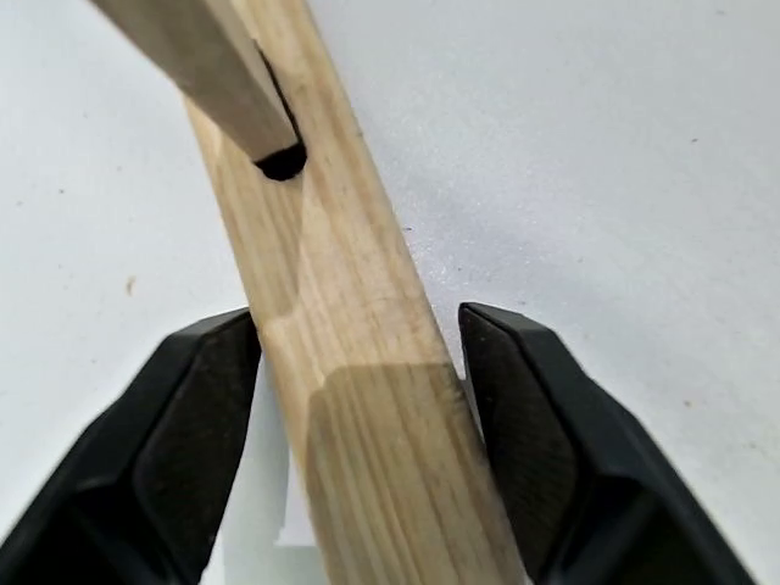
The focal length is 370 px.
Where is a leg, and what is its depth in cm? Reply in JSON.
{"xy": [347, 343], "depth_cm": 8.5}
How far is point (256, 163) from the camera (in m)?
0.090
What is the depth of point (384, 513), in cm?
7.8
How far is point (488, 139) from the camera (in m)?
0.113
